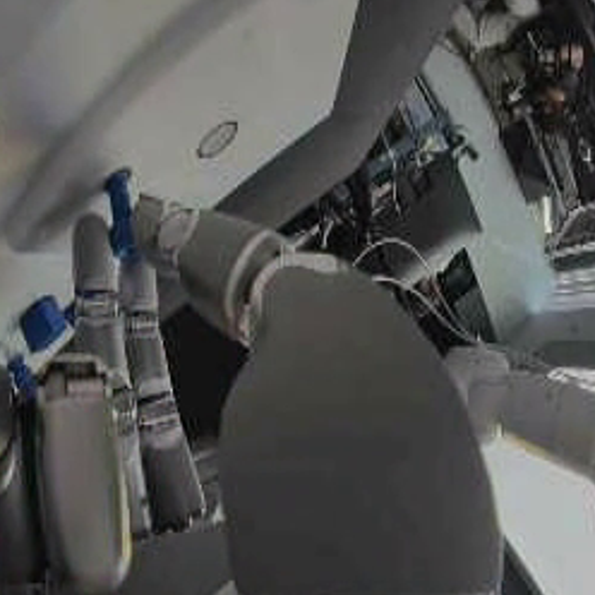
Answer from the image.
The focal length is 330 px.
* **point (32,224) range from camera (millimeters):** 87
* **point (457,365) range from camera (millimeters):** 467
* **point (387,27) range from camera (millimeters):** 176
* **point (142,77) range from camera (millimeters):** 80
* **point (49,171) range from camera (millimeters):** 78
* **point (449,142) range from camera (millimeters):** 1444
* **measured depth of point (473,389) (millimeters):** 443
